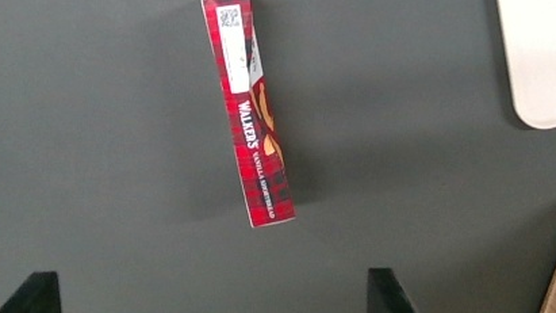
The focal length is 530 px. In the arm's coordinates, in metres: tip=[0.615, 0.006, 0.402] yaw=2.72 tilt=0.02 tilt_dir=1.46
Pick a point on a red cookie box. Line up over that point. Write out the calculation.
Red cookie box: at (249, 109)
Spot straight below the gripper: (230, 102)
Error right in the picture ≈ 0.016 m
Error up in the picture ≈ -0.006 m
Picture right, in the arm's axes = (cos(yaw), sin(yaw)) = (cos(2.72), sin(2.72)) = (-0.912, 0.409)
Picture up, in the arm's axes = (-sin(yaw), cos(yaw)) = (-0.409, -0.912)
Move = error right × picture right + error up × picture up = 0.016 × (-0.912, 0.409) + (-0.006) × (-0.409, -0.912) = (-0.012, 0.012) m
New position = tip + move = (0.615, 0.006) + (-0.012, 0.012) = (0.603, 0.018) m
Distance to move = √((-0.012)² + 0.012²) = 0.017 m
Already lined up (within 0.02 m)? 0.017 < 0.02, so yes
